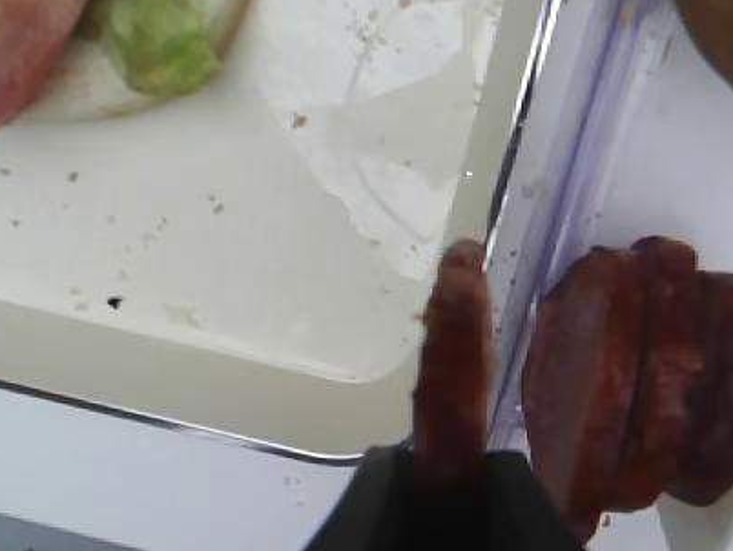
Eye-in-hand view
From the lens, the surface at [398, 64] is about 20.7 cm away.
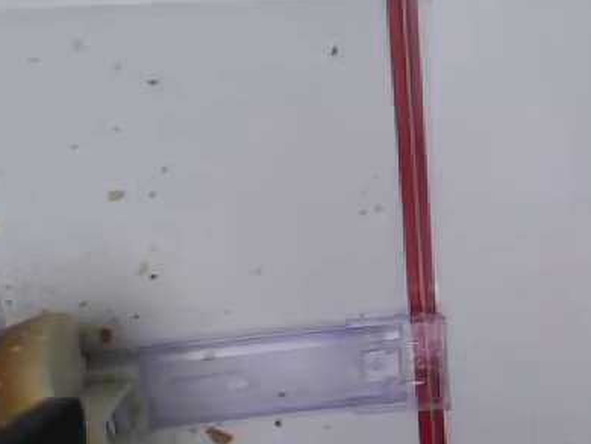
From the lens, the surface at [59, 240] is about 27.7 cm away.
